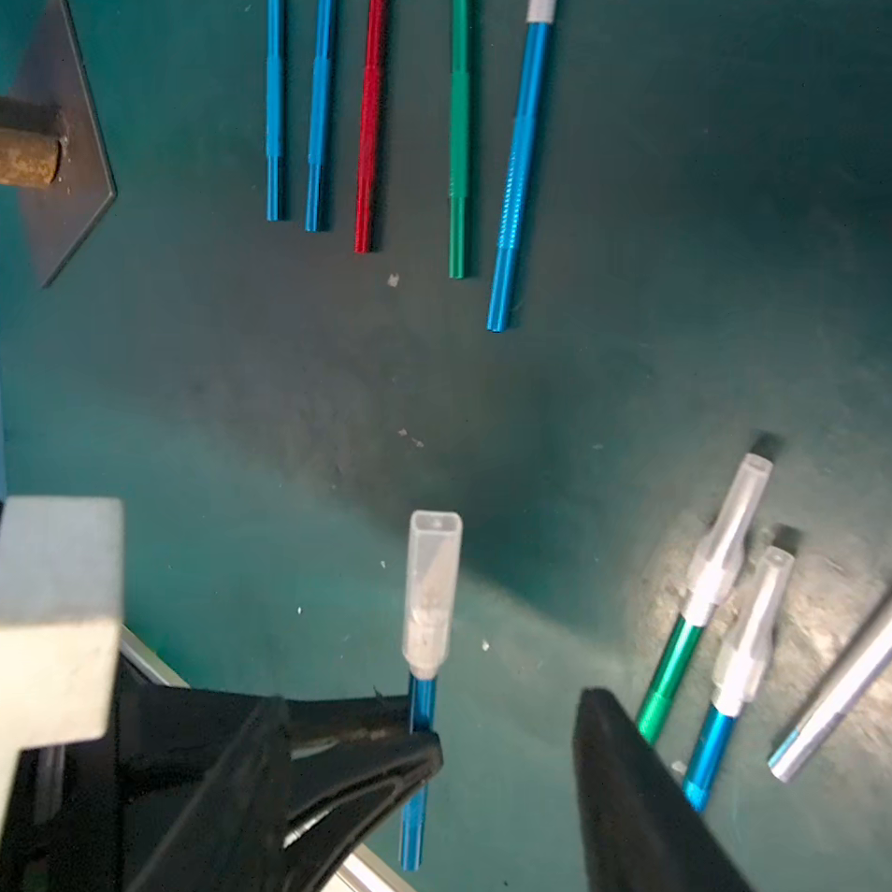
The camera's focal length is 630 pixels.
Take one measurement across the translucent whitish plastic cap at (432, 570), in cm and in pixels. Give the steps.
True span ≈ 4.3 cm
Edge pixels: (424, 680), (437, 511)
Span in the image = √((437 - 424)² + (680 - 511)²) = 169 px
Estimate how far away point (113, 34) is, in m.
0.375
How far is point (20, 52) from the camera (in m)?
0.463
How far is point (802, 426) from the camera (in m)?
0.168
